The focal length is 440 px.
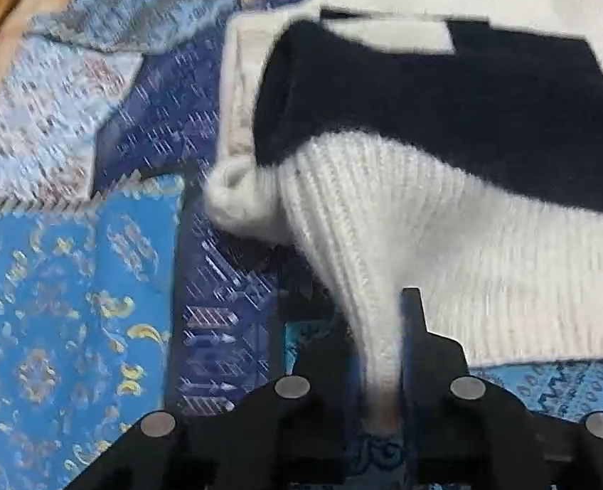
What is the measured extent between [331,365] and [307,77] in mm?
94

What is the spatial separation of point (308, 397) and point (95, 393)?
0.140 m

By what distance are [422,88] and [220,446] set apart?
0.126 m

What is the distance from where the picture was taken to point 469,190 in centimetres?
13.9

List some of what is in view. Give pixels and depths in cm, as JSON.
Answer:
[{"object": "blue patchwork quilt", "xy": [53, 340], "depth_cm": 20.5}, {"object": "small knitted sweater", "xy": [523, 134], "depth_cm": 14.2}]

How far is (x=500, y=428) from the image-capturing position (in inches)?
2.55

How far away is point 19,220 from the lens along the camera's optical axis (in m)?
0.241

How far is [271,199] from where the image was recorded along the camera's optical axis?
5.85 inches

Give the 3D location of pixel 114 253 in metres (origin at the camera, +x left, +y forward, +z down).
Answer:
(0.096, 0.210, 0.006)

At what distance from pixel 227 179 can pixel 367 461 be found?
112 mm

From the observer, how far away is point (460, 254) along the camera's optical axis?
5.63 inches

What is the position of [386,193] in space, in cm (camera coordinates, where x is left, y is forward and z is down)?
(-2.5, 12.5, -1.5)

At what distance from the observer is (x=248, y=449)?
68 millimetres

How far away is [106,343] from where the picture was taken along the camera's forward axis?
183 mm

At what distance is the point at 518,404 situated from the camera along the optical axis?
7.0cm

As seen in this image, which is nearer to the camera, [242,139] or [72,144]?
[242,139]

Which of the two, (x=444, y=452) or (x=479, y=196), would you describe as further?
(x=479, y=196)

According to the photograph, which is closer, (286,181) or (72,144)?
(286,181)
